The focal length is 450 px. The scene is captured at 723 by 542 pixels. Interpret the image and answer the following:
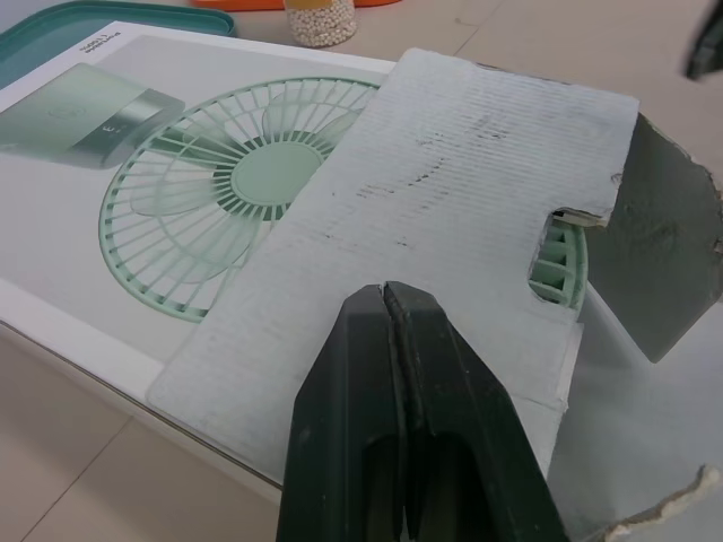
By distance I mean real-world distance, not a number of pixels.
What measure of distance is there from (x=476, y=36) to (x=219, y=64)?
246 mm

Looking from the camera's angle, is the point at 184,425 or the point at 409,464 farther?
the point at 184,425

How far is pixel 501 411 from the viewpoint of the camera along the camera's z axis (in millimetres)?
62

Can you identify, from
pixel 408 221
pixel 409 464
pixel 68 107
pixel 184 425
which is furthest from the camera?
pixel 68 107

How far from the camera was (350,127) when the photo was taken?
0.149 metres

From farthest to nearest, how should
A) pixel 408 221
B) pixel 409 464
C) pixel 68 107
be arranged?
pixel 68 107 > pixel 408 221 > pixel 409 464

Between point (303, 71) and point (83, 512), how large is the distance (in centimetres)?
19.6

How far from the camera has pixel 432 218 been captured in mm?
119

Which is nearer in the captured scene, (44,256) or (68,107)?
(44,256)

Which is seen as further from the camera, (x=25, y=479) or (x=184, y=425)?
(x=25, y=479)

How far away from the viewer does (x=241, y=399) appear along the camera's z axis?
9.3 centimetres

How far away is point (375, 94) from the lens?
15.7cm

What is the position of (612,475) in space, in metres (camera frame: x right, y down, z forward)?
(0.088, 0.071, 0.151)

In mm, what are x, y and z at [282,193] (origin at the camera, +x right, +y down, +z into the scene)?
(-23, -24, 134)

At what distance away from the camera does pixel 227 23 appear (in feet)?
1.203

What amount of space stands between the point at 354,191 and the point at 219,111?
2.81 inches

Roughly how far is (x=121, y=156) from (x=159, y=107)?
2.9cm

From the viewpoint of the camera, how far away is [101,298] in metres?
0.117

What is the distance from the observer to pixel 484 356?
9.4 centimetres

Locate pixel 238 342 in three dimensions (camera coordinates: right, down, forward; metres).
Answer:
(-0.028, 0.016, 0.101)

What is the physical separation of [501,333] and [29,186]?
6.17 inches

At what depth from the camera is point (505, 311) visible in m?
0.101

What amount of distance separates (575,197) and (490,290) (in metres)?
0.040
